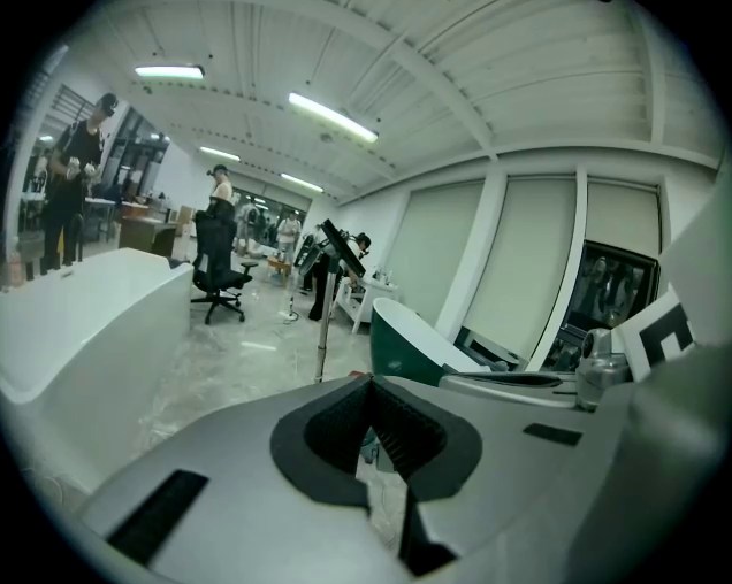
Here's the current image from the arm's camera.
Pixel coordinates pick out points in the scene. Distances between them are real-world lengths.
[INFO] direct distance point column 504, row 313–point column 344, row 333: 1922 mm
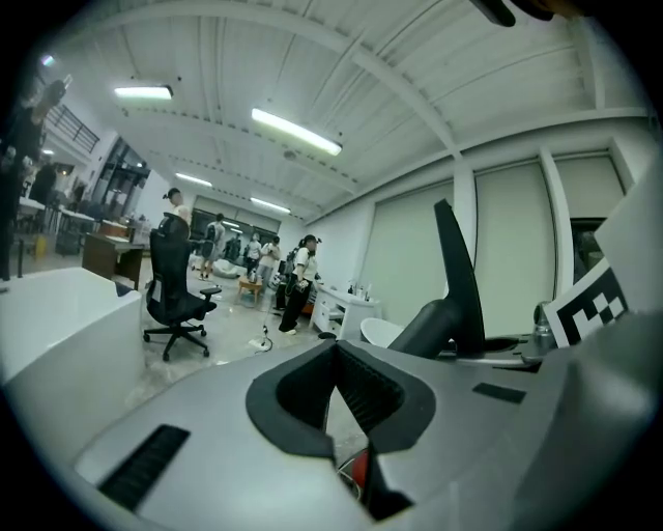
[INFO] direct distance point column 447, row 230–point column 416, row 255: 2058 mm
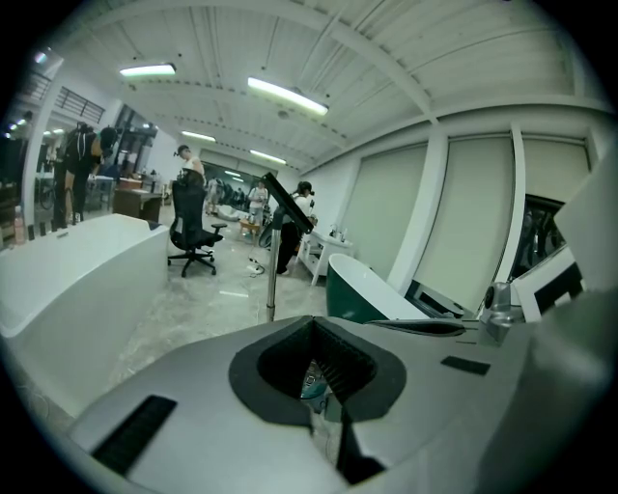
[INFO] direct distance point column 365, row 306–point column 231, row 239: 3101 mm
